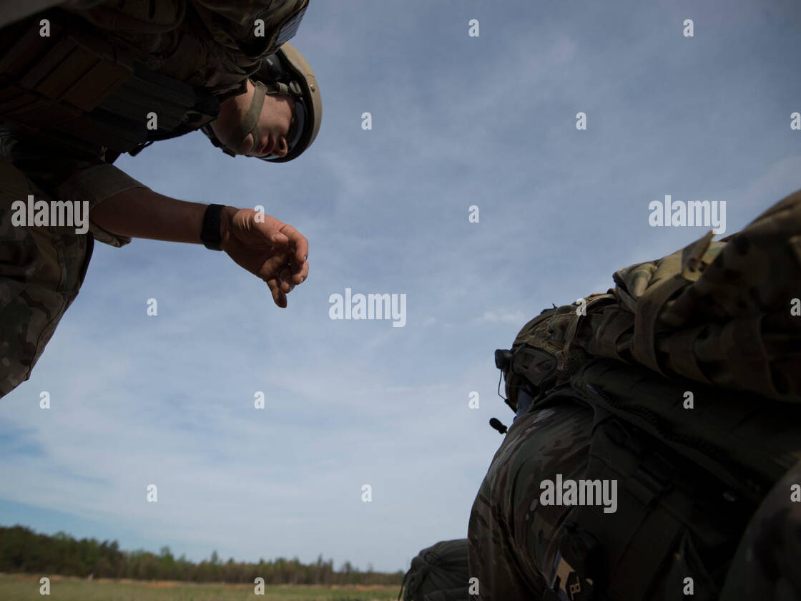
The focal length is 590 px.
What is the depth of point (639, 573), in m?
0.577
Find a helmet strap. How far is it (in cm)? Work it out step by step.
Pixel: (249, 120)
Edge pixels: (237, 151), (264, 84)
Size in pixels = √((264 - 237)² + (151 - 84)²) = 72 px
Real size ≈ 14.4 cm
Depth = focal length × real size / size in pixels = 590 × 14.4 / 72 = 118.0 cm
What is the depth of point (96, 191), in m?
0.943
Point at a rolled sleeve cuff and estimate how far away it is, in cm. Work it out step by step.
Pixel: (99, 193)
Edge pixels: (88, 167), (121, 245)
Size in pixels = √((121 - 88)² + (245 - 167)²) = 85 px
Real size ≈ 13.6 cm
Depth = focal length × real size / size in pixels = 590 × 13.6 / 85 = 94.4 cm
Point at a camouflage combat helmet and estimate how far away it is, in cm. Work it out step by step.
Pixel: (280, 83)
Edge pixels: (234, 155), (306, 61)
Size in pixels = √((306 - 234)² + (155 - 61)²) = 118 px
Real size ≈ 25.6 cm
Depth = focal length × real size / size in pixels = 590 × 25.6 / 118 = 128.0 cm
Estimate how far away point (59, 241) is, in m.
0.885
